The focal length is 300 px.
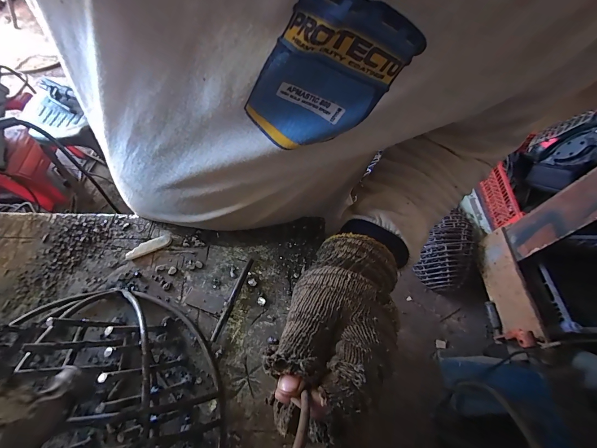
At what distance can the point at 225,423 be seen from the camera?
251mm

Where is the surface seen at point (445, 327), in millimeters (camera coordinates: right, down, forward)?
(578, 407, 1159)

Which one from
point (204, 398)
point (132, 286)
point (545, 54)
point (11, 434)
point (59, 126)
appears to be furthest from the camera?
point (59, 126)

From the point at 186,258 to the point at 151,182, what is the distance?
0.095 m

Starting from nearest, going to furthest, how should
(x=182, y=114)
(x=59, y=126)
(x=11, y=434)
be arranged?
(x=11, y=434), (x=182, y=114), (x=59, y=126)

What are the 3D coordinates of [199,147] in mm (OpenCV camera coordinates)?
(-75, -59, 225)

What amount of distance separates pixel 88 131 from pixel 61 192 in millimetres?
536

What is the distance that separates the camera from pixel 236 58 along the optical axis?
0.550 feet

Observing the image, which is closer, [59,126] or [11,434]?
[11,434]

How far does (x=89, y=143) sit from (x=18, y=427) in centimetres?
111.3

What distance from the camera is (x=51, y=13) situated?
177 mm

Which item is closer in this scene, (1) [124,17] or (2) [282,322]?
(1) [124,17]

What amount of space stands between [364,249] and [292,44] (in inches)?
6.37

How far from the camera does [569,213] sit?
0.797m

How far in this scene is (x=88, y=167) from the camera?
1492 mm

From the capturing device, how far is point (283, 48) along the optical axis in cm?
15.5

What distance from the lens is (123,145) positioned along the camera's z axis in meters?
0.241

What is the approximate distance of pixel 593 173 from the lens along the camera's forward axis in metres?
0.734

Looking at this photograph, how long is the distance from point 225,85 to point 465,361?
3.797 feet

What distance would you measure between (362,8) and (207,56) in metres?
0.090

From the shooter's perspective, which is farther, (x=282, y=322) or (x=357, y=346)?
(x=282, y=322)

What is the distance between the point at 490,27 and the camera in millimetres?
147

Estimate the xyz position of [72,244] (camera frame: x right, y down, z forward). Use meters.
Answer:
(-0.249, 0.023, 0.326)
